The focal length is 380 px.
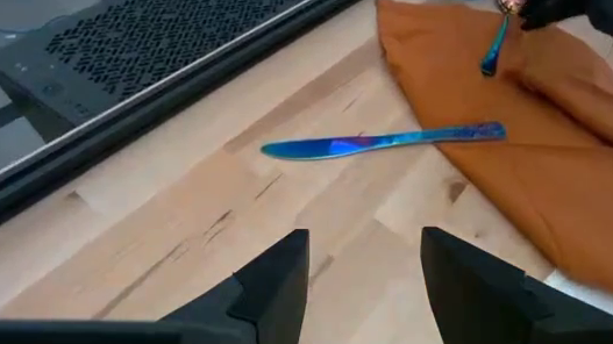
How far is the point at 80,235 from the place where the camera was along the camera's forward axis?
26.8 cm

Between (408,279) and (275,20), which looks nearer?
(408,279)

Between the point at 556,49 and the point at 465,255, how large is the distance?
0.444m

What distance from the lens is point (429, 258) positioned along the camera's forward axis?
0.098m

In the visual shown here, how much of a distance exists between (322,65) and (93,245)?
25.6cm

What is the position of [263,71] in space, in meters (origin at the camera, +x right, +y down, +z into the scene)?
(-0.041, -0.098, 0.373)

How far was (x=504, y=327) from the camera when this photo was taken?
6.3 centimetres

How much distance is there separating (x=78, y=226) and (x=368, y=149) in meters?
0.227

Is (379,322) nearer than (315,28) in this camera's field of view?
Yes

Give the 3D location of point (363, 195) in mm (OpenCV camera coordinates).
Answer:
(47, 19, 302)

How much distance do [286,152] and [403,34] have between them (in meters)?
0.213

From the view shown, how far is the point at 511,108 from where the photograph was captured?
1.212 feet

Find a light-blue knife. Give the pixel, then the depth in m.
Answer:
(384, 143), 0.332 m

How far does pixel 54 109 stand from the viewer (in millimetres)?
513

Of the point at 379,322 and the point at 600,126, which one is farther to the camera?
the point at 600,126

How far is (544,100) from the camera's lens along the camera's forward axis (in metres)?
0.377

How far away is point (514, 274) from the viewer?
0.234ft

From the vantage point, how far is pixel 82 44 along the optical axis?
1.930 feet
